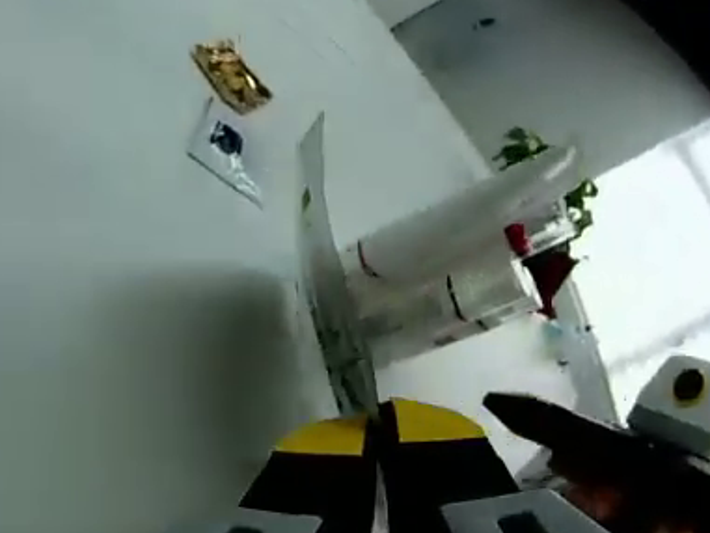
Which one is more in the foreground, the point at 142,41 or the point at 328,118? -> The point at 142,41.
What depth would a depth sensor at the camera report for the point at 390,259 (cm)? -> 25.0 cm.
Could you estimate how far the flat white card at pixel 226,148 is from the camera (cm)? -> 23.2 cm.
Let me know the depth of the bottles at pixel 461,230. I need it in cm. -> 23.1 cm.
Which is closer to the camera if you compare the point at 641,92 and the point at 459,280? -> The point at 459,280.
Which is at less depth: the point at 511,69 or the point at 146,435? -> The point at 146,435.
